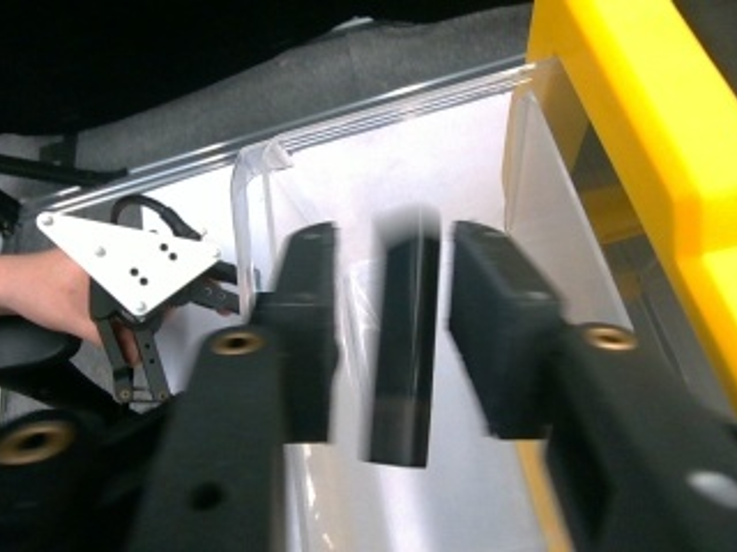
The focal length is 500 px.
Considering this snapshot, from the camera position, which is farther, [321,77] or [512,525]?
[321,77]

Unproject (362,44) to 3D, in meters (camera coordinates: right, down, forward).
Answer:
(-0.016, -0.631, 1.360)

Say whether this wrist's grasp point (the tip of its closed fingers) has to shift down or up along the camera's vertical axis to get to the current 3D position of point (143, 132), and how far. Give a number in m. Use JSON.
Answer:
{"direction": "up", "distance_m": 0.410}

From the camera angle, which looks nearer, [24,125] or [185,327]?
[185,327]

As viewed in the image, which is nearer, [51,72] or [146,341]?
[146,341]

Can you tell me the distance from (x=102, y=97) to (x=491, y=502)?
1388mm

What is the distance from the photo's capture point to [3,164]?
1.24m

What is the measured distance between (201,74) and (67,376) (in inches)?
40.12

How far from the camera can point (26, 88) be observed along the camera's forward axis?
4.021ft

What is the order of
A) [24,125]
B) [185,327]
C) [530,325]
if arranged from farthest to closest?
[24,125], [185,327], [530,325]

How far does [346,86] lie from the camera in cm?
132.3

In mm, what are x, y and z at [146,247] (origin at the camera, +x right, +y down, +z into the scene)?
(-124, -16, 275)

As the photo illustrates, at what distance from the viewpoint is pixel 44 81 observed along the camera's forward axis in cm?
121.6

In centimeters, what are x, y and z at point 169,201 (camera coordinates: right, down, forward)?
(-21.5, -8.1, 53.6)

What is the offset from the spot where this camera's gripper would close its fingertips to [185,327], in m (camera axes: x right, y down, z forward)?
(-0.170, 0.040, 0.331)

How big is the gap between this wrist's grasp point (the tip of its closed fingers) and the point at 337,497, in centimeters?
30.2

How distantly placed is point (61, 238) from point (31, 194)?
1451 millimetres

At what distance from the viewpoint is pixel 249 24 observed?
3.907 ft

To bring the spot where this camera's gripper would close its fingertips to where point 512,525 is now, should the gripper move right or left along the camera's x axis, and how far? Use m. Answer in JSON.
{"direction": "right", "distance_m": 0.092}

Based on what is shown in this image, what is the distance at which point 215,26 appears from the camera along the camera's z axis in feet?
3.85

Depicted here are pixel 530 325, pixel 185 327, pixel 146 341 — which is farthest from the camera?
pixel 185 327

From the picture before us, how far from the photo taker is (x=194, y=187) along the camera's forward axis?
1.750 ft

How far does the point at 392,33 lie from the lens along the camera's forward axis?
1.35 metres

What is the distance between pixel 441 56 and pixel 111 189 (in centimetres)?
95.3

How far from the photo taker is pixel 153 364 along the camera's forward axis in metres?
0.32

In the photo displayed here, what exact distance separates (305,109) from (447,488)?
1.15 metres

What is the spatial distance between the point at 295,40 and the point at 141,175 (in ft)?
1.77
